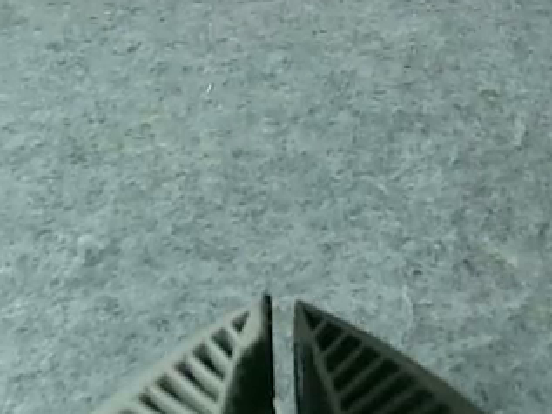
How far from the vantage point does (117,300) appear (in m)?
0.253

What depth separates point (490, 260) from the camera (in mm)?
239

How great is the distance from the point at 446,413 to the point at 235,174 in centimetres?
19.0

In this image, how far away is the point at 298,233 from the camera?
0.257 meters

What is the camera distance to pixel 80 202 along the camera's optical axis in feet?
0.927

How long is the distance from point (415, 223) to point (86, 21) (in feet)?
0.602

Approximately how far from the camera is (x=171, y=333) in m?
0.242

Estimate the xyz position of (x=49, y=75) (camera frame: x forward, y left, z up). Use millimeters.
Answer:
(332, 92, 54)

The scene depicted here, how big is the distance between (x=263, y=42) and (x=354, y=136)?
0.069m

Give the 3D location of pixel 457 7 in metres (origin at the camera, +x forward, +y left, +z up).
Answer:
(0.321, -0.076, 0.084)

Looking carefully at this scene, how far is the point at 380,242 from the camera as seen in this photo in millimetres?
250

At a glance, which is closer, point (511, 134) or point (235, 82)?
point (511, 134)

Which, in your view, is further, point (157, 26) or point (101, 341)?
point (157, 26)

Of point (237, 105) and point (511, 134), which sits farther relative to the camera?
point (237, 105)

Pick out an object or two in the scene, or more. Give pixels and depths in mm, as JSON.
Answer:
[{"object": "carpet", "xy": [328, 79], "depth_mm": 303}]

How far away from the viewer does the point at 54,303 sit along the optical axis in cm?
25.6

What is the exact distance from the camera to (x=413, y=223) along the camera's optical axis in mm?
252

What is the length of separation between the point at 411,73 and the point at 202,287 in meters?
0.118
